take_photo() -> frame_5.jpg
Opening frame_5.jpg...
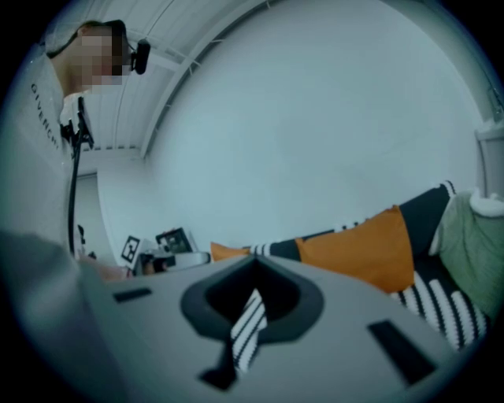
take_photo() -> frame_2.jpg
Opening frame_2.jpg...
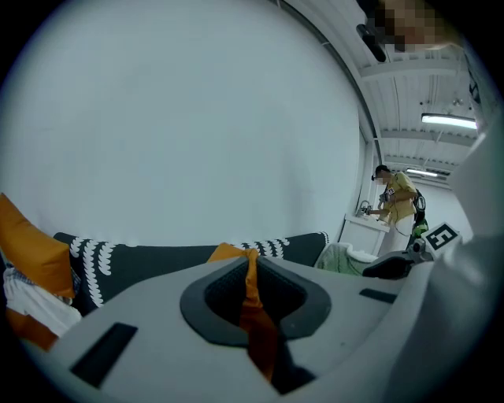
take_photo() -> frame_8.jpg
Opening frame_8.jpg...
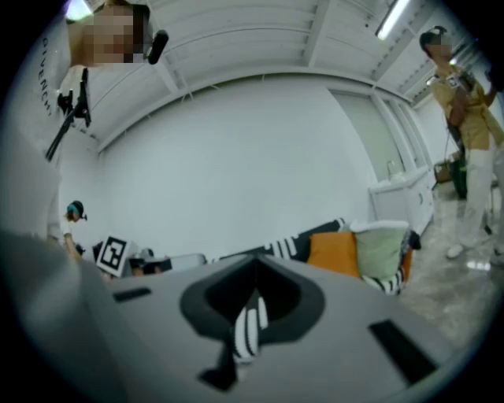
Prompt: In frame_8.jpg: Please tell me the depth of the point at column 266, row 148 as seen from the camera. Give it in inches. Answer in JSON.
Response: {"result_in": 43.7}

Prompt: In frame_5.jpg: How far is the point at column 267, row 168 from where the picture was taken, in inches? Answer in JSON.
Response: {"result_in": 29.3}

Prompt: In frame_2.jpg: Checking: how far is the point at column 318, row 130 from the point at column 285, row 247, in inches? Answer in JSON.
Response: {"result_in": 29.5}

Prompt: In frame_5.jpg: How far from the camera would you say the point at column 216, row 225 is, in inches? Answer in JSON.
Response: {"result_in": 44.6}

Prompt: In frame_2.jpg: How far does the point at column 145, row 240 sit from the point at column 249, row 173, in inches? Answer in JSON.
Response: {"result_in": 18.1}

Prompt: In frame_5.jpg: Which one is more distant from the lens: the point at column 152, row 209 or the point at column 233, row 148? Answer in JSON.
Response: {"result": "point at column 152, row 209"}

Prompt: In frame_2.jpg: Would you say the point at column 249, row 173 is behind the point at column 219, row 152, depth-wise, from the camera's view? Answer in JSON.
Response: {"result": true}

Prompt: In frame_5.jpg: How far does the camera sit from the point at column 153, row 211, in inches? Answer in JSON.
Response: {"result_in": 70.9}

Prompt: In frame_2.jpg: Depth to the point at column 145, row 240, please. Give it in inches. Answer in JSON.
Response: {"result_in": 12.3}

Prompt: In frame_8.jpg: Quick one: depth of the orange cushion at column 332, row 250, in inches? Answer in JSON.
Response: {"result_in": 24.8}

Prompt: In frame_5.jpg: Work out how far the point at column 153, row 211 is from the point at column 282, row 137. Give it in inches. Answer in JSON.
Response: {"result_in": 94.2}

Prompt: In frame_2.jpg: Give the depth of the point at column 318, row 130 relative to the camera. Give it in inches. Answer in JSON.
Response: {"result_in": 26.1}

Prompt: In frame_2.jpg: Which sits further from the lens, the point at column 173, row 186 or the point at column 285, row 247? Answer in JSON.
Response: {"result": "point at column 285, row 247"}

